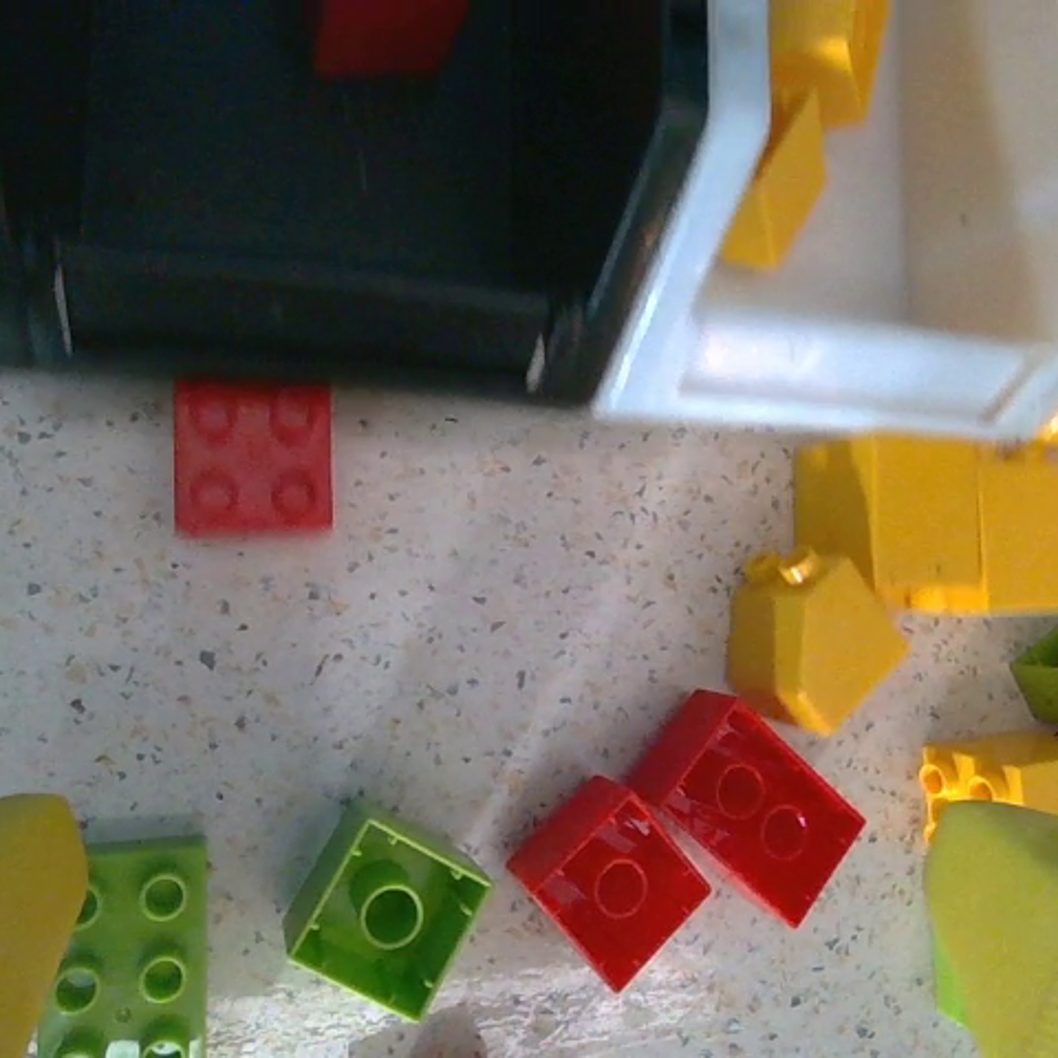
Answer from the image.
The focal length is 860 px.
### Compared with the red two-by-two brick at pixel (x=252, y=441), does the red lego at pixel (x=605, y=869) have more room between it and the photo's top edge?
yes

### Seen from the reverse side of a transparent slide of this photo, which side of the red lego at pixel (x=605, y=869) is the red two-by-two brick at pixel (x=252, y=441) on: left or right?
right

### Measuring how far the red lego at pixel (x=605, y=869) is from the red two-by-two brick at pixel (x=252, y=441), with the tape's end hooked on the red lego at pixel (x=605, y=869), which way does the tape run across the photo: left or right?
left

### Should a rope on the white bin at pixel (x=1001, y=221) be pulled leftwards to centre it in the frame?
yes

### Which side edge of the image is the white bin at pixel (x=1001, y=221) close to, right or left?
right

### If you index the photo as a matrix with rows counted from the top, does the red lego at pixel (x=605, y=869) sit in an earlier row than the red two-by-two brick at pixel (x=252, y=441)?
no

